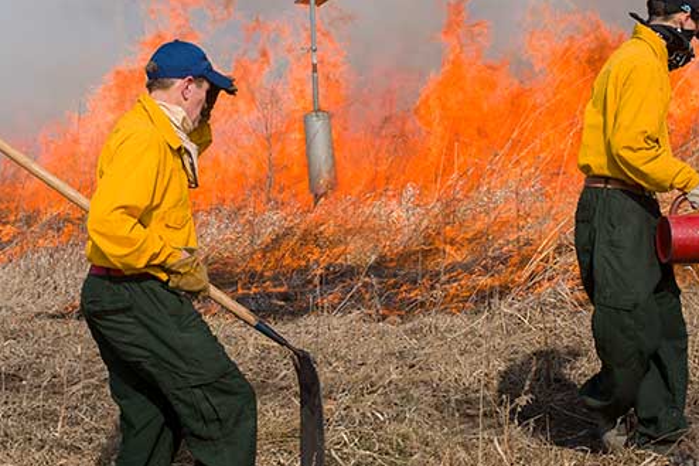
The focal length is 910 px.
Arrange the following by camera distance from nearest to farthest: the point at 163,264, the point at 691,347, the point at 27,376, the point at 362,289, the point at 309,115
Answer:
the point at 163,264 → the point at 691,347 → the point at 27,376 → the point at 362,289 → the point at 309,115

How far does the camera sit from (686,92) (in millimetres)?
8424

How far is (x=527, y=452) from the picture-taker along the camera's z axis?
3688mm

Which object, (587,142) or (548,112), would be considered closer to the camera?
(587,142)

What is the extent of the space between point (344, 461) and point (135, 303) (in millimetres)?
1350

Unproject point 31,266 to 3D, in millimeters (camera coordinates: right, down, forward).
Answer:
(-3027, 328, 9091)

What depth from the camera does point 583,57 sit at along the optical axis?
33.3ft

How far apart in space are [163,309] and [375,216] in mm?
5854

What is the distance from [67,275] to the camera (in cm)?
885

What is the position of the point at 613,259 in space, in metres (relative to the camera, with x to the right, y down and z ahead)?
(1.03, 0.11, 3.48)

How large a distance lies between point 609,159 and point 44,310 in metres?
5.85

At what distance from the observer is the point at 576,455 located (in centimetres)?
373

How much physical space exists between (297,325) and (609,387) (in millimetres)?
3410

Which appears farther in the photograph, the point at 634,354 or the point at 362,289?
the point at 362,289

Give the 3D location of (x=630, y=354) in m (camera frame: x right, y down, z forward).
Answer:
(1.10, 0.48, 3.48)

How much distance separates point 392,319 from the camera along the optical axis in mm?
6599

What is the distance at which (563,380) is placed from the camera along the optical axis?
16.2ft

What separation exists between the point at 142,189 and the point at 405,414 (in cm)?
207

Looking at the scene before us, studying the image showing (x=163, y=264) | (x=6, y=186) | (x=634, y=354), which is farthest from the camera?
(x=6, y=186)

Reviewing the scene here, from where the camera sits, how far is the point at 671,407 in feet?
12.2

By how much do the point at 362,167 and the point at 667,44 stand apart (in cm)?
1050

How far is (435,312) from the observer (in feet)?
21.3
